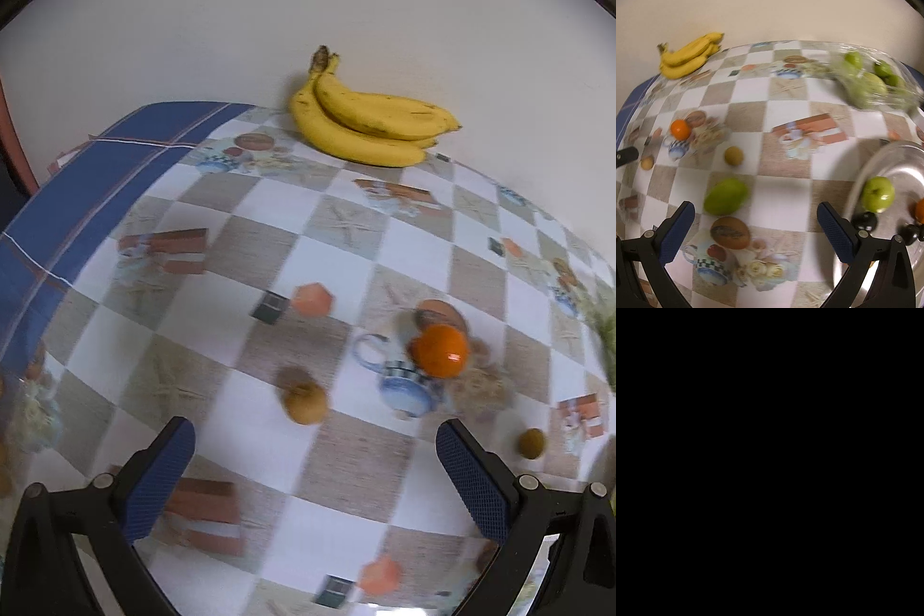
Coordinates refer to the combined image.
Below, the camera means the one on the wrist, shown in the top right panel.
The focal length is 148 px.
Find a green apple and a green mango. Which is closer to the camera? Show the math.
Green apple: at (878, 194), depth: about 9.8 cm
Green mango: at (726, 196), depth: about 14.7 cm
Comparison: 9.8 < 14.7
Closer: green apple
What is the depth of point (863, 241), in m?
0.05
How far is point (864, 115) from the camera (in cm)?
17.4
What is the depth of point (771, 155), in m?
0.18
